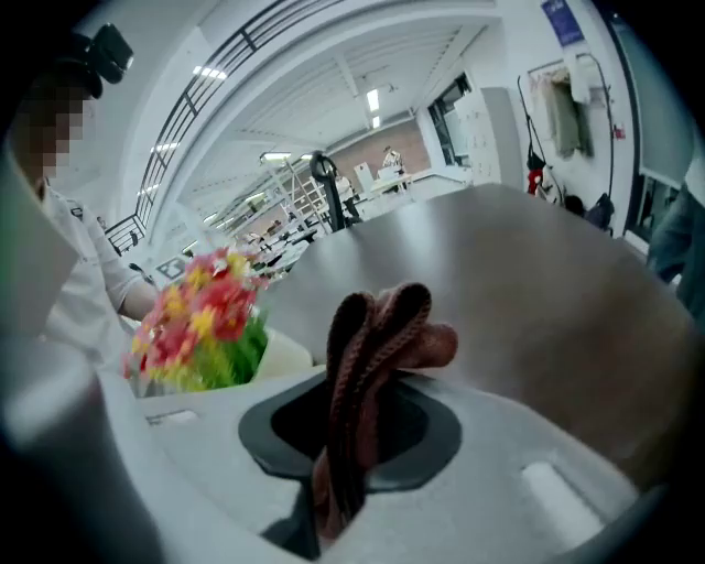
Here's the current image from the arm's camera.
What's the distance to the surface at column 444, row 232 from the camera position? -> Looks like 13.2 inches.
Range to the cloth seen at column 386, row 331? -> Estimated at 3.2 inches.
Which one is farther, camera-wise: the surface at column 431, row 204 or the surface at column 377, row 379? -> The surface at column 431, row 204 is farther.
